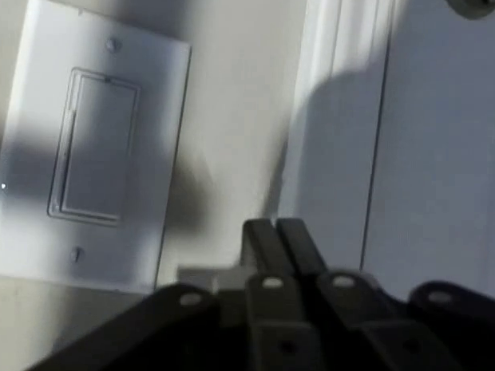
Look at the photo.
the switch @ (98, 146) est. width - 3 cm
the switch @ (98, 146) maximum length - 7 cm
